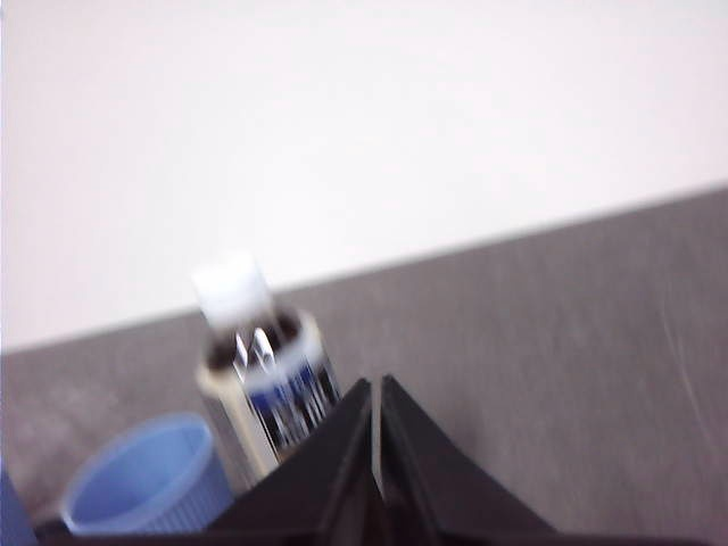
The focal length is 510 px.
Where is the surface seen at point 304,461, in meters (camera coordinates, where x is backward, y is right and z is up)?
(-0.084, -0.011, -0.031)

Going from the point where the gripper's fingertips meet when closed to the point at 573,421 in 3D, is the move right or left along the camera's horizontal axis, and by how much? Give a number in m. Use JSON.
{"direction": "right", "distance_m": 0.145}

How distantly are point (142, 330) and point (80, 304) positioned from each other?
0.417ft

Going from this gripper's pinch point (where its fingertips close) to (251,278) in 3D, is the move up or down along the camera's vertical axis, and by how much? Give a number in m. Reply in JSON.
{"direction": "up", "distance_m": 0.027}

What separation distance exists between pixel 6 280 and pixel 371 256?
0.580 m

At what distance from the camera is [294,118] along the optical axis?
685mm

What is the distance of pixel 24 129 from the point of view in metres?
0.714

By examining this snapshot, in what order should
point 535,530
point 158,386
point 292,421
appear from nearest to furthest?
point 535,530 → point 292,421 → point 158,386

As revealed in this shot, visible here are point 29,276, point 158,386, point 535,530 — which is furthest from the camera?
point 29,276

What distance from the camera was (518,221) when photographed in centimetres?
71.8

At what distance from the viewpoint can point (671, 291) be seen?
0.489m

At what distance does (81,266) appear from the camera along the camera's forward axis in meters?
0.796

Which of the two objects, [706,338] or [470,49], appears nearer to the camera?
[706,338]

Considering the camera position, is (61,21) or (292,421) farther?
(61,21)

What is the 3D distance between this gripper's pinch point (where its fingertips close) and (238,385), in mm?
113

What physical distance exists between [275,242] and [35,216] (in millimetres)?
360

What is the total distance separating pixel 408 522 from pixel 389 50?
25.29 inches

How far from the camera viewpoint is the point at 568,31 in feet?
2.039

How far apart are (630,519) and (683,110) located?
552mm

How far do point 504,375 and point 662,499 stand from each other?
16.1cm

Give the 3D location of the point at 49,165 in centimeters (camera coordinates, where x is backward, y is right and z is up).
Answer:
(-73.3, -46.0, 15.1)

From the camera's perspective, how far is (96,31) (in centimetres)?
65.9

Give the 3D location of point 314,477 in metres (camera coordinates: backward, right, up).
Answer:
(-0.079, -0.009, -0.032)

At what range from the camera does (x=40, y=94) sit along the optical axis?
695mm

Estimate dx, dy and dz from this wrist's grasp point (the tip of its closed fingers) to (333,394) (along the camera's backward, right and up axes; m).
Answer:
(-0.111, -0.019, -0.026)

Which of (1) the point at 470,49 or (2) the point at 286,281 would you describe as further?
(2) the point at 286,281

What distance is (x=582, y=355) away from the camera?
43.8 cm
